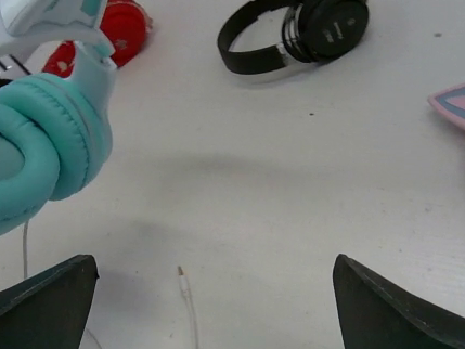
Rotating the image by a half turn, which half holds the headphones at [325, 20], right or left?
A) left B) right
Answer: A)
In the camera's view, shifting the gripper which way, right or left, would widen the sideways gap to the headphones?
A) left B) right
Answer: A)
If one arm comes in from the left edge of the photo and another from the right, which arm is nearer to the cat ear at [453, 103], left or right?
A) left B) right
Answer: B)
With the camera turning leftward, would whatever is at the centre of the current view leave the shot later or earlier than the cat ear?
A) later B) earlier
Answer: A)
